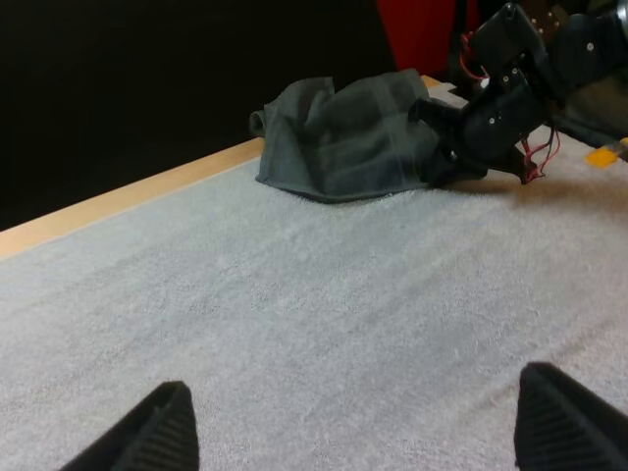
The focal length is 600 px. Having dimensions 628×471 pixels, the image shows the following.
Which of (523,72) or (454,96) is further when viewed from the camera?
(454,96)

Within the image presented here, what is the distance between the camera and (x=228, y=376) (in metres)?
0.431

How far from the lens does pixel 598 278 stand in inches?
21.98

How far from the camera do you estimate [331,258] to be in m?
0.589

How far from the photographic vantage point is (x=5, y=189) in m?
0.675

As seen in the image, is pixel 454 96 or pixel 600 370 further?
pixel 454 96

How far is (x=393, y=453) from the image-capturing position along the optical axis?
0.423 metres

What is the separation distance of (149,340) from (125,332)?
0.020 metres

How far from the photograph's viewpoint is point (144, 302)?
0.472 metres

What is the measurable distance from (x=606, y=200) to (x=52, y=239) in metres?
0.559

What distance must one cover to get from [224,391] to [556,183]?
460 millimetres

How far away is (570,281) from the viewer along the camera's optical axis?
556 millimetres

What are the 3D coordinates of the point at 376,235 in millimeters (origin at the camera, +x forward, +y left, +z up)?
(622, -51, 9)

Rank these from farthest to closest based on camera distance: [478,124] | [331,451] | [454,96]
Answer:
[454,96]
[478,124]
[331,451]

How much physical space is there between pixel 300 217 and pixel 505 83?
23.9 cm

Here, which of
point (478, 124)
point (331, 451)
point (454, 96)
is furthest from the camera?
point (454, 96)

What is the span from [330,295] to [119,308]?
18.3cm

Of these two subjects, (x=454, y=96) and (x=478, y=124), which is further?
(x=454, y=96)

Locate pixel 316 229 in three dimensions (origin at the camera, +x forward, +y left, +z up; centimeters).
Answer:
(62.3, 1.1, 1.6)

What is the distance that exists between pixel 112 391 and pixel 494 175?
484 mm

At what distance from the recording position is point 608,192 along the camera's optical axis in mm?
663

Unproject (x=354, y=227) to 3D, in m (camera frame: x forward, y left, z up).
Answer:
(0.634, -0.029, 0.019)

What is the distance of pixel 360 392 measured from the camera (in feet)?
1.526
